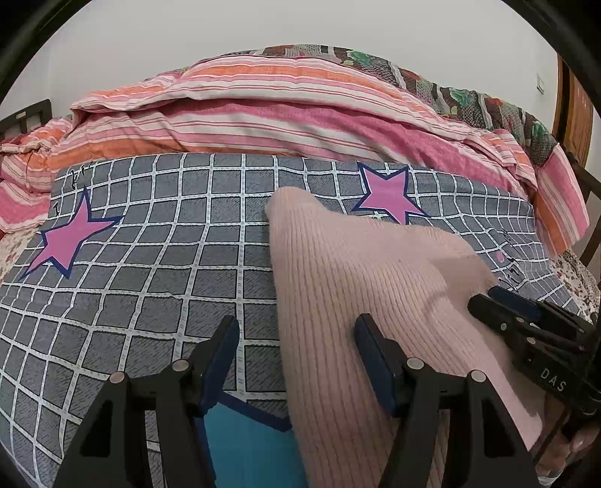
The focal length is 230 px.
Q: In three-dimensional space, how far apart are the spot at pixel (454, 373) and the spot at pixel (128, 332) (mm)?
A: 210
Q: i need the depth for the spot at pixel (352, 92)
Measure in mm.
A: 271
Q: I'd like the distance from the camera to the spot at pixel (128, 332). Measure in mm.
A: 131
Q: Of the spot at pixel (420, 91) and the spot at pixel (454, 373), which sits deeper in the scene?
A: spot at pixel (420, 91)
Q: What is the depth separation between the spot at pixel (268, 319) and the spot at pixel (438, 198), the farther of the two (mm)?
A: 144
Q: How much is the distance from the spot at pixel (352, 92) to the spot at pixel (420, 91) (mm)?
A: 265
